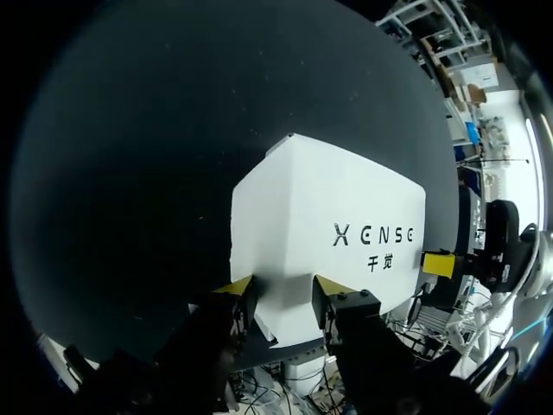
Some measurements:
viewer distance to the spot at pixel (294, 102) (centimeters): 15.4
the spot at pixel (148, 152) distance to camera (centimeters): 10.5
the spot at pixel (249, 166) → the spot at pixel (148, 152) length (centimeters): 8.4
